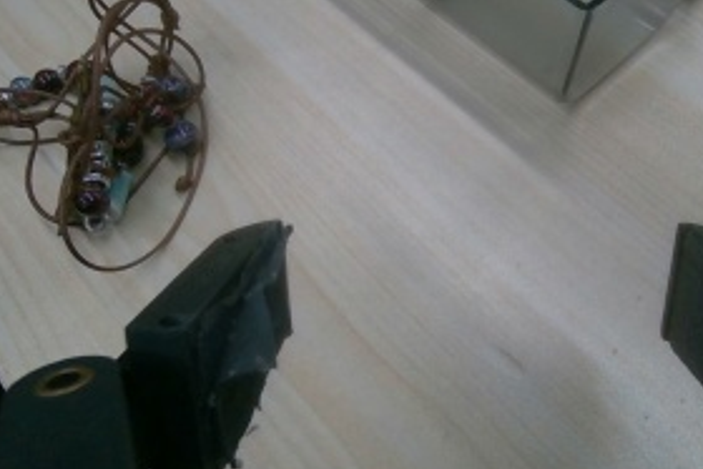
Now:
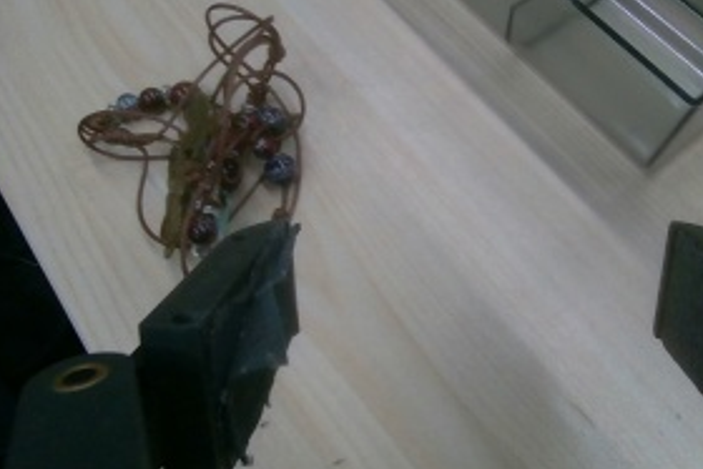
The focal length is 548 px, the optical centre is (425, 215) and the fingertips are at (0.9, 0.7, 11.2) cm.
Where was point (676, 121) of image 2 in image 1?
[577, 35]
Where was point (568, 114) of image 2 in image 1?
[485, 59]
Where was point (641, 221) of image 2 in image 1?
[565, 158]
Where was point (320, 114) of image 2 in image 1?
[226, 82]
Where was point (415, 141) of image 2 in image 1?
[326, 100]
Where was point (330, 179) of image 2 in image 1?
[237, 144]
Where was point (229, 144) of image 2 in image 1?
[124, 114]
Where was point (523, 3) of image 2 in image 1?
out of view
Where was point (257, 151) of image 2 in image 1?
[155, 120]
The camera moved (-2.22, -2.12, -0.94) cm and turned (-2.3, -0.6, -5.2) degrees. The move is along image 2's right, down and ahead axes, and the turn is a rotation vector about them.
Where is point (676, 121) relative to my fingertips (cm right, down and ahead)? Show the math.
Same point in image 1: (577, 35)
Lens distortion: small
Without the rotation = (577, 35) rotated by (2.3, 0.6, 5.2) degrees = (602, 25)
Shift in y = 25 − 121 = -96 px
Pixels from centre = 25 − 215 = -190 px
Depth = (focal length × move down − pixels from centre × move ahead) ÷ shift = (548 × (-2.12) − (-190) × (-0.94)) ÷ (-96) = (-1161.76 − 178.6) ÷ (-96) = -1340.36 ÷ (-96) = 14.0 cm
Right of the camera = (x − centre x) × depth ÷ focal length = (676 − 425) × 14.0 ÷ 548 = 6.4 cm
Down from the camera = (y − centre y) × depth ÷ focal length = (121 − 215) × 14.0 ÷ 548 = -2.4 cm
Offset = (right, down, depth) − fingertips = (6.4, -2.4, 14.0) − (0.9, 0.7, 11.2) = (5.5, -3.1, 2.8) cm
Between the fingers? no
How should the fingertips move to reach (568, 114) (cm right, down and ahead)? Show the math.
Same point in image 1: (485, 59)
Lens distortion: small
Without the rotation = (485, 59) rotated by (2.3, 0.6, 5.2) degrees = (507, 41)
Shift in y = 41 − 114 = -73 px
Pixels from centre = 41 − 215 = -174 px
Depth = (focal length × move down − pixels from centre × move ahead) ÷ shift = (548 × (-2.12) − (-174) × (-0.94)) ÷ (-73) = (-1161.76 − 163.56) ÷ (-73) = -1325.32 ÷ (-73) = 18.2 cm
Right of the camera = (x − centre x) × depth ÷ focal length = (568 − 425) × 18.2 ÷ 548 = 4.7 cm
Down from the camera = (y − centre y) × depth ÷ focal length = (114 − 215) × 18.2 ÷ 548 = -3.4 cm
Offset = (right, down, depth) − fingertips = (4.7, -3.4, 18.2) − (0.9, 0.7, 11.2) = (3.8, -4.1, 7.0) cm
Between the fingers? no
